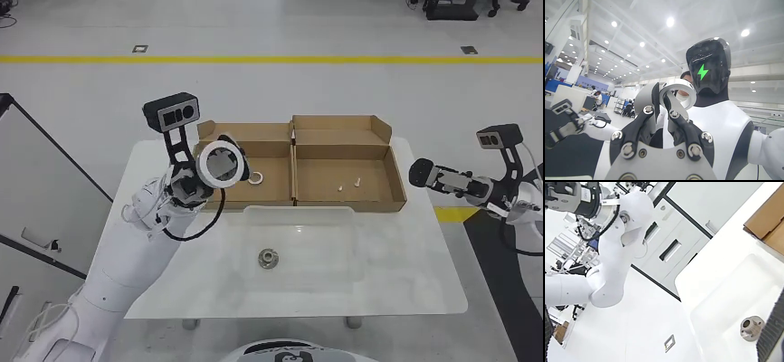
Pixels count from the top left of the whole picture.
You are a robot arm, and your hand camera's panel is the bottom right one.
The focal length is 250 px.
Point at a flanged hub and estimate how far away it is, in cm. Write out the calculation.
Position in the image: (752, 325)
Opposite edges: (746, 340), (755, 316)
Apparent size = sqrt((755 - 746)^2 + (340 - 316)^2) = 26 px
Actual size: about 5.3 cm
Distance from the camera = focal length * actual size / apparent size = 250 * 5.3 / 26 = 51.0 cm
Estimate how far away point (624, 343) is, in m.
2.862
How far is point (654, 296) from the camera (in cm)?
301.0
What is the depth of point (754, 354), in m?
0.481
